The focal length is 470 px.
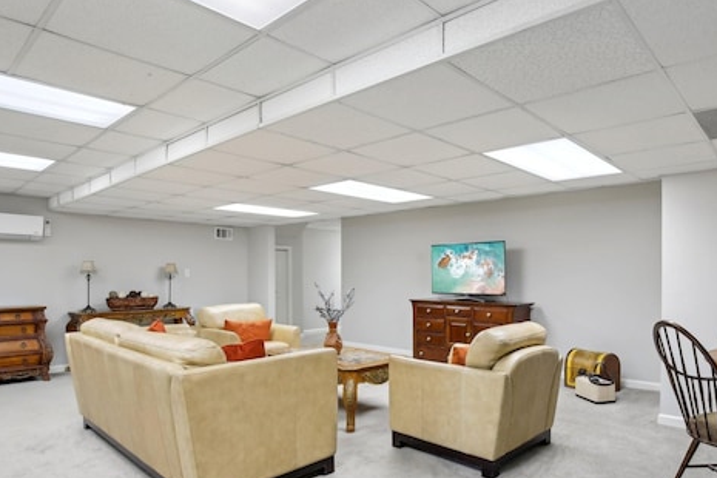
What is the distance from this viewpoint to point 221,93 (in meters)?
2.96

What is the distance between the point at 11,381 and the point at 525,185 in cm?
672

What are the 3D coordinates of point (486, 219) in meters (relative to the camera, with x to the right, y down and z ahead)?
(1.80, -0.27, 6.48)

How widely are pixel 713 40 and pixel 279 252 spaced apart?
29.2 ft

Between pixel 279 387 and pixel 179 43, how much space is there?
6.28ft

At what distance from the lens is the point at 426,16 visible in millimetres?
2038

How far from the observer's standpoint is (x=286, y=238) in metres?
10.1

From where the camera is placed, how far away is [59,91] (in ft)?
9.92

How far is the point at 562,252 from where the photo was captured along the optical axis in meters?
5.71

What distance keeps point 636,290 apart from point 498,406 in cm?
321

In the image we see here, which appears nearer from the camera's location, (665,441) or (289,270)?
(665,441)

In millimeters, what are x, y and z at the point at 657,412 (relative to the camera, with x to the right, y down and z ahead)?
(2836, 1643, 4150)

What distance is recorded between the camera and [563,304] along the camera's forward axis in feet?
18.5

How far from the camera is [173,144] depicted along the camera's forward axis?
4.06 meters

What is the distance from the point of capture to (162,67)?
8.46ft

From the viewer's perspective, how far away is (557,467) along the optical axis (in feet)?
9.95

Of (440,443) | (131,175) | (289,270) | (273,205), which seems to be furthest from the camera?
(289,270)

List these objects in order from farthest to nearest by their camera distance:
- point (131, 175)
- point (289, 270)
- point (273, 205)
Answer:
point (289, 270)
point (273, 205)
point (131, 175)

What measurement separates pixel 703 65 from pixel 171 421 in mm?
3209

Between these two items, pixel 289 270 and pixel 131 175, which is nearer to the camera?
pixel 131 175

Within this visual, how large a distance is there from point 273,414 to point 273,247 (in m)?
6.41

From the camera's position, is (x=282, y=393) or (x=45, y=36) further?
(x=282, y=393)

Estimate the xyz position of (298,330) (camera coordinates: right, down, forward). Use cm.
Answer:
(-75, 118, 609)
